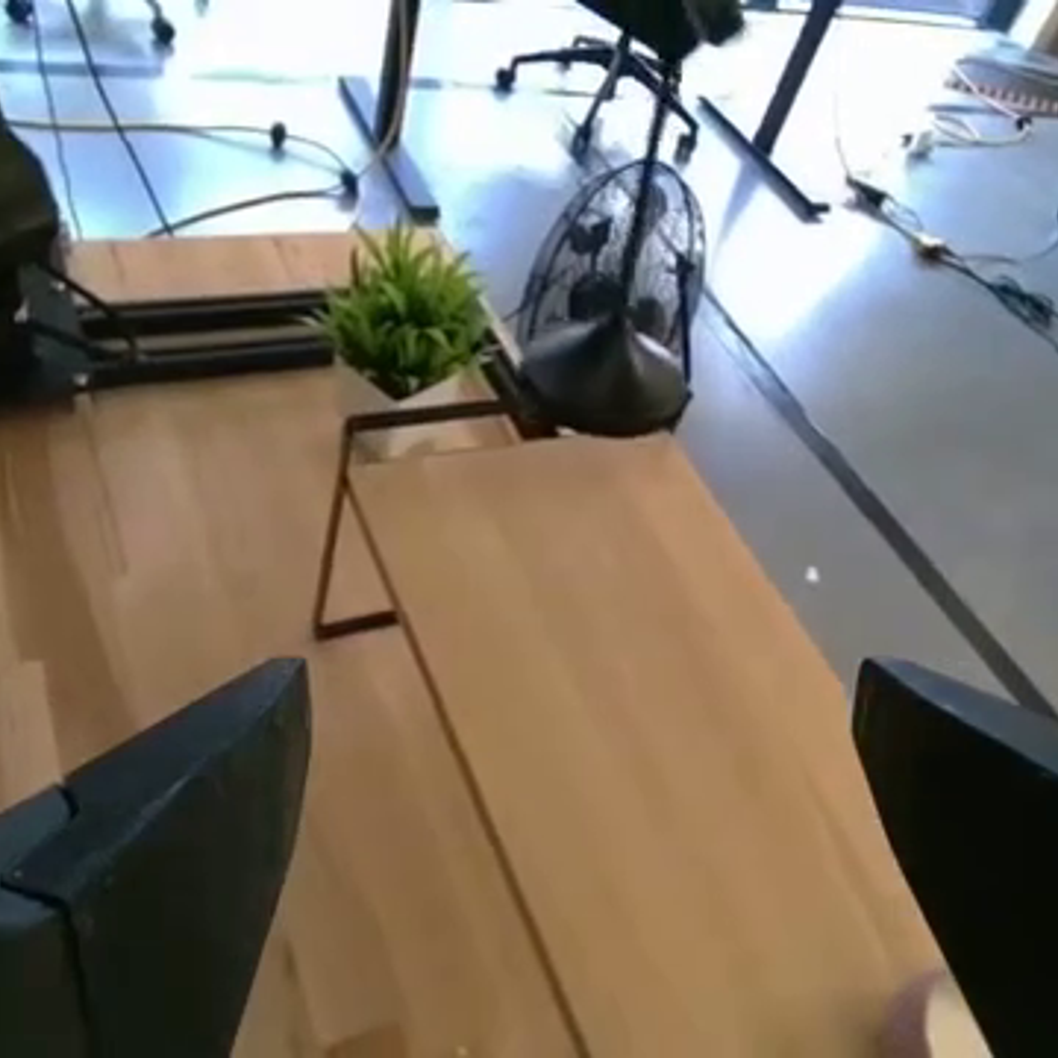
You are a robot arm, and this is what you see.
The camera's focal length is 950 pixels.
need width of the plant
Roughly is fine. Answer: 10 cm
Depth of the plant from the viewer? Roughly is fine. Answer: 62 cm
